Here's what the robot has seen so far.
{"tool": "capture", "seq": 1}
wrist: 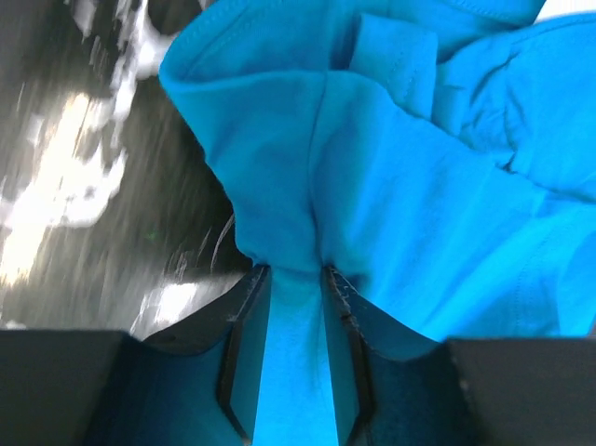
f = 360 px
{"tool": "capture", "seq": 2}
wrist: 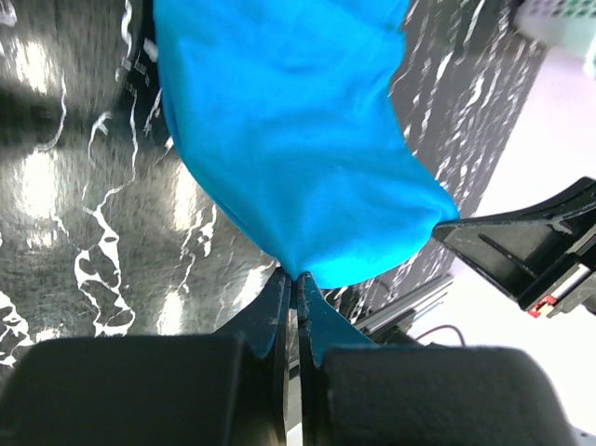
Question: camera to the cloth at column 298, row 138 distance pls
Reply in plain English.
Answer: From the viewpoint of this photo, the cloth at column 298, row 138 is 22.6 centimeters away.

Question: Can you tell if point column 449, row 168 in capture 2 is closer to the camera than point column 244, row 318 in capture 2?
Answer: nope

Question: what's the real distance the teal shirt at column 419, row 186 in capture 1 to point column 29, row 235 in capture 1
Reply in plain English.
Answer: The estimated distance from point column 29, row 235 in capture 1 to the teal shirt at column 419, row 186 in capture 1 is 14.4 centimeters.

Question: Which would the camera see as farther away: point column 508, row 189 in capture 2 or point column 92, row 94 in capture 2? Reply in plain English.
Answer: Between point column 508, row 189 in capture 2 and point column 92, row 94 in capture 2, the more distant from the lens is point column 508, row 189 in capture 2.

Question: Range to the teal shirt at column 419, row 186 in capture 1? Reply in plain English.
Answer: Relative to the camera, the teal shirt at column 419, row 186 in capture 1 sits at a depth of 14.4 centimeters.

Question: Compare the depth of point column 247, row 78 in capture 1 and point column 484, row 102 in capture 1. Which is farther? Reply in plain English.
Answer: Of point column 247, row 78 in capture 1 and point column 484, row 102 in capture 1, the one farther from the camera is point column 484, row 102 in capture 1.

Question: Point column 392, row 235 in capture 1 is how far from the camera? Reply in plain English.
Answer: From the lens, point column 392, row 235 in capture 1 is about 14.5 centimeters away.

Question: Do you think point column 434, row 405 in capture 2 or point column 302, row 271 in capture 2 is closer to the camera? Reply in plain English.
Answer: In the depth comparison of point column 434, row 405 in capture 2 and point column 302, row 271 in capture 2, the closer one is point column 434, row 405 in capture 2.

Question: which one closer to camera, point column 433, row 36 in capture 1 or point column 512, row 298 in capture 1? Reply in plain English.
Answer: Of point column 433, row 36 in capture 1 and point column 512, row 298 in capture 1, the camera is closer to point column 433, row 36 in capture 1.

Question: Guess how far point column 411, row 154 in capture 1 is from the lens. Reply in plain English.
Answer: Seen from the camera, point column 411, row 154 in capture 1 lies at a depth of 13.8 centimeters.

